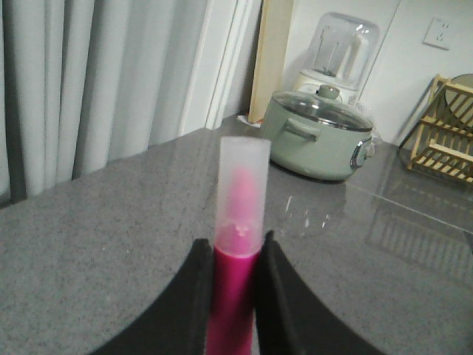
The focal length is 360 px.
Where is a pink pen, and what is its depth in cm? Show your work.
Pixel: (244, 155)
Edges: (214, 245), (259, 248)
Apparent size = √((259 - 214)² + (248 - 245)²) = 45 px
True size ≈ 1.3 cm
Depth = focal length · true size / apparent size = 360 · 1.3 / 45 = 10.4 cm
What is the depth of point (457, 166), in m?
1.063
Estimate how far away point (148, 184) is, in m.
0.591
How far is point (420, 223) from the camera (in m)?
0.760
